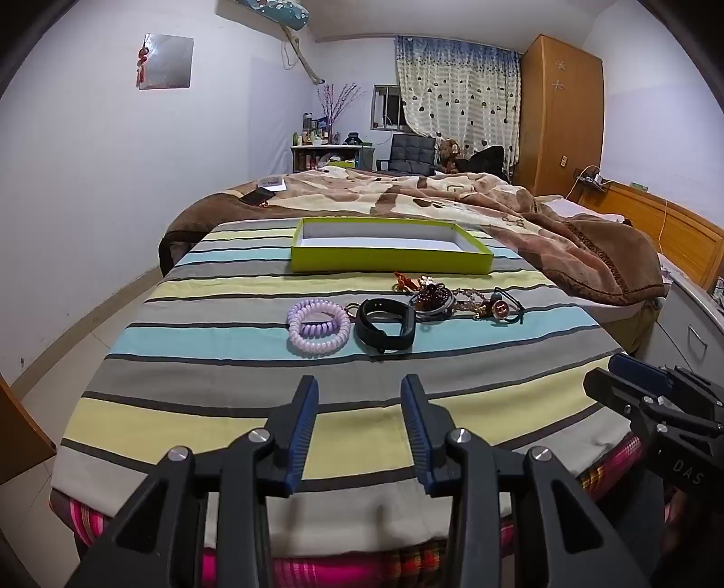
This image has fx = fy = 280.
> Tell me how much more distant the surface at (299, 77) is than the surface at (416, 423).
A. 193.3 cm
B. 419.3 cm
A
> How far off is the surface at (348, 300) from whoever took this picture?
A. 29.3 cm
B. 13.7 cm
A
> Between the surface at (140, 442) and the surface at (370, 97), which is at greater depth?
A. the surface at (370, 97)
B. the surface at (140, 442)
A
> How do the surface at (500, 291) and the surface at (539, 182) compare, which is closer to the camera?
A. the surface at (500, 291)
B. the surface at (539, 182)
A
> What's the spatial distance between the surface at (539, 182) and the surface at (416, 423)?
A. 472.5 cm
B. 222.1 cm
B
